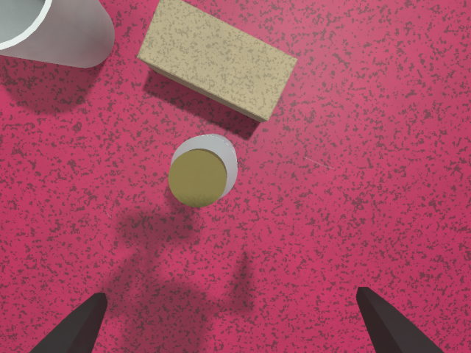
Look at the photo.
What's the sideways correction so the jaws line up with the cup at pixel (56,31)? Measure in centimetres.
10 centimetres to the left
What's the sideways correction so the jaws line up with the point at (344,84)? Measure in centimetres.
10 centimetres to the right
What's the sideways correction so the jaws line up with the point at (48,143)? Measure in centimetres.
16 centimetres to the left
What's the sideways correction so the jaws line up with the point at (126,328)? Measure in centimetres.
10 centimetres to the left
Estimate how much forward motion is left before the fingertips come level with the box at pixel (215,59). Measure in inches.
5 inches
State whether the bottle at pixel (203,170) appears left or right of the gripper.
left
